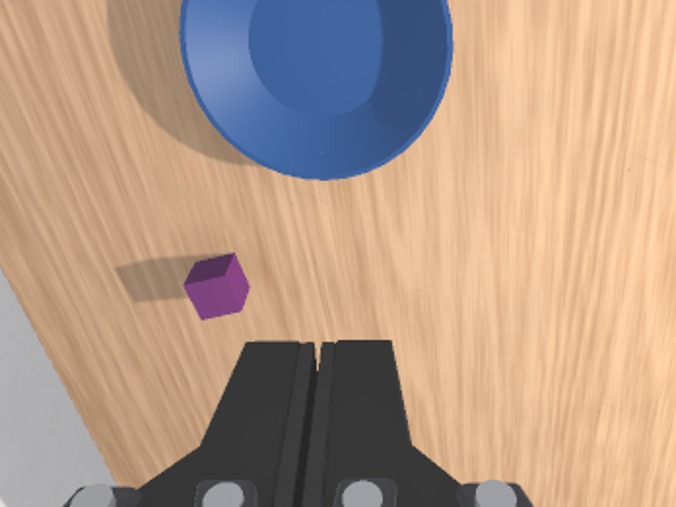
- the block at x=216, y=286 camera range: 37 cm
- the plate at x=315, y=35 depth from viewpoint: 31 cm
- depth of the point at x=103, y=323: 42 cm
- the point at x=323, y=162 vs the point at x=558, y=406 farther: The point at x=558, y=406
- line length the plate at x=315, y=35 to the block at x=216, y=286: 16 cm
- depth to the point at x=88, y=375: 45 cm
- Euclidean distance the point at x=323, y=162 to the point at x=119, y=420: 30 cm
